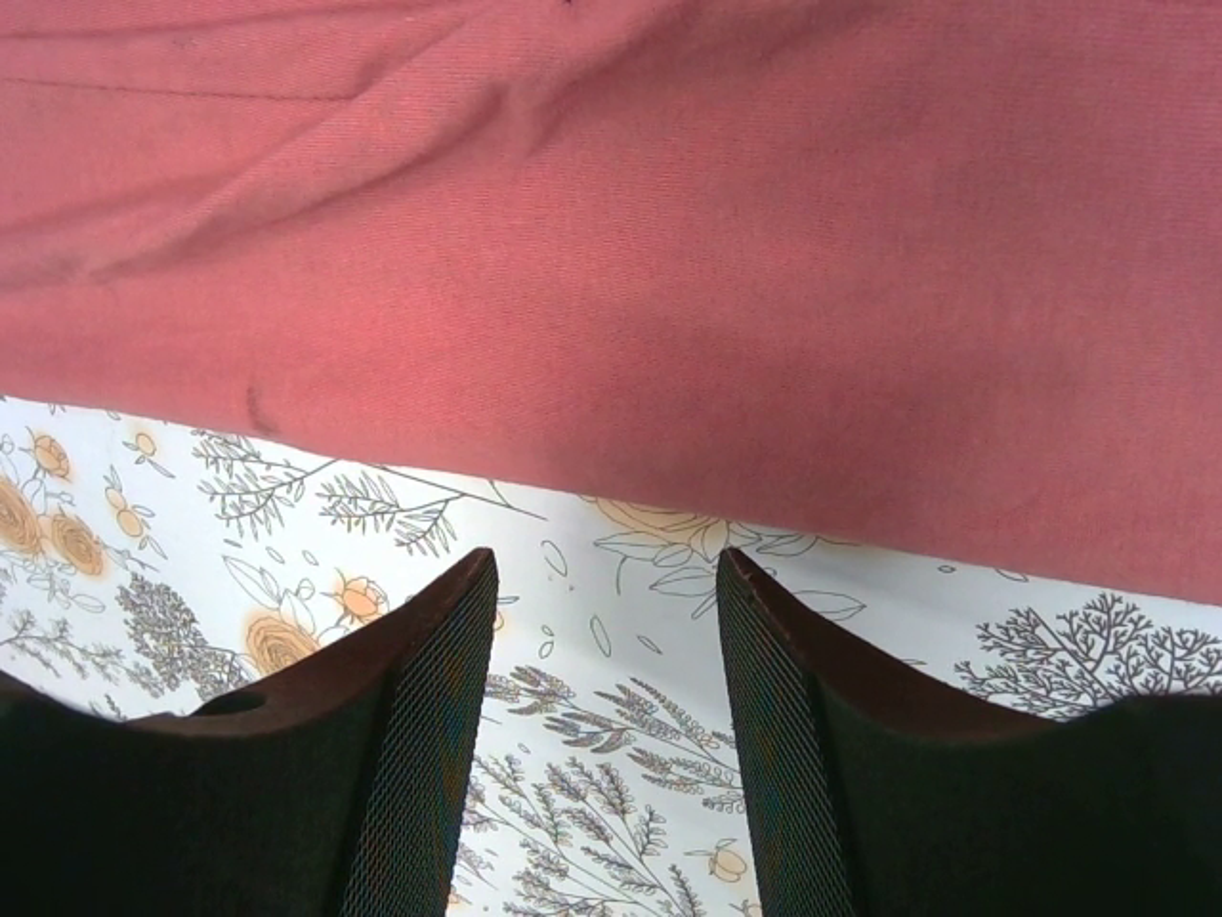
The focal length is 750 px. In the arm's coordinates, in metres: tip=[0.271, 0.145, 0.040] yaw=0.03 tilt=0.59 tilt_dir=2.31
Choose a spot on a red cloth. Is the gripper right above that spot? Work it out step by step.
Red cloth: at (854, 268)
Where the gripper would land: (654, 503)
Gap right in the picture ≈ 0.038 m
Gap up in the picture ≈ 0.056 m
Picture right, in the arm's axes = (cos(yaw), sin(yaw)) = (cos(0.03), sin(0.03)) = (1.000, 0.030)
Picture up, in the arm's axes = (-sin(yaw), cos(yaw)) = (-0.030, 1.000)
Move = gap right × picture right + gap up × picture up = 0.038 × (1.000, 0.030) + 0.056 × (-0.030, 1.000) = (0.036, 0.057) m
Target = tip + move = (0.271, 0.145) + (0.036, 0.057) = (0.307, 0.202) m
Length of the move = √(0.036² + 0.057²) = 0.067 m
Lined up (within 0.02 m)? 0.067 ≥ 0.02, so no
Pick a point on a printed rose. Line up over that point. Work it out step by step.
Printed rose: at (20, 524)
Where the gripper would land: (654, 503)
Gap right in the picture ≈ -0.273 m
Gap up in the picture ≈ -0.068 m
Picture right, in the arm's axes = (cos(yaw), sin(yaw)) = (cos(0.03), sin(0.03)) = (1.000, 0.030)
Picture up, in the arm's axes = (-sin(yaw), cos(yaw)) = (-0.030, 1.000)
Move = gap right × picture right + gap up × picture up = -0.273 × (1.000, 0.030) + (-0.068) × (-0.030, 1.000) = (-0.271, -0.076) m
Target = tip + move = (0.271, 0.145) + (-0.271, -0.076) = (0.000, 0.069) m
Length of the move = √((-0.271)² + (-0.076)²) = 0.281 m
Lined up before the move (within 0.02 m)? 0.281 ≥ 0.02, so no
